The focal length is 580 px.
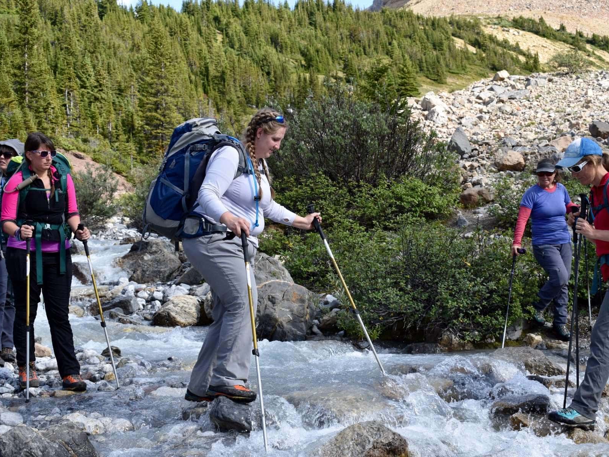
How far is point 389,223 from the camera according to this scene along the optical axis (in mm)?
11786

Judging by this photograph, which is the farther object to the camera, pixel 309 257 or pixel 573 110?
pixel 573 110

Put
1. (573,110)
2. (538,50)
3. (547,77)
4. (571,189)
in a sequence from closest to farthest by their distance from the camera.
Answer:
(571,189)
(573,110)
(547,77)
(538,50)

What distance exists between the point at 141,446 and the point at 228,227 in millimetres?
1762

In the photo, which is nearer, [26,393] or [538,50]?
[26,393]

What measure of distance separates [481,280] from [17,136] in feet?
154

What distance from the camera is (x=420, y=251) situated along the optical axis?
8.23 m

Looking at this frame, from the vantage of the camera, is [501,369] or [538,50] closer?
[501,369]

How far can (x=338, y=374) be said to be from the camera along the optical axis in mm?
6082

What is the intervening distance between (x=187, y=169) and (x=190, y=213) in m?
0.31

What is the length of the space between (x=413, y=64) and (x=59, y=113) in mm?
36404

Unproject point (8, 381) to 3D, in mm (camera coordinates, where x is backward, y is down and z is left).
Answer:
(-5710, 1485, 2867)

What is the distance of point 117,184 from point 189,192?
19543 millimetres

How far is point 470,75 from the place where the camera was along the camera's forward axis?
6019cm

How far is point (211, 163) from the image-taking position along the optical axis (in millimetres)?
3904

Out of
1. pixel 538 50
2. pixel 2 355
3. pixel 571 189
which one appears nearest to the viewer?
pixel 2 355

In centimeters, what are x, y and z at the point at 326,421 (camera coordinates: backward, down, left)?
(-449, 149, -17)

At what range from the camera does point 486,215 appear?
1252 centimetres

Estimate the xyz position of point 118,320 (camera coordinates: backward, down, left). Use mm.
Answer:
(-9410, 1476, 2982)

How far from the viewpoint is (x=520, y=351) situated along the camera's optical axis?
628cm

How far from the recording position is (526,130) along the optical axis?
18.5 meters

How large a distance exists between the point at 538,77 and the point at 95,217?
2023 centimetres

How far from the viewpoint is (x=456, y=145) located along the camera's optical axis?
1732 cm
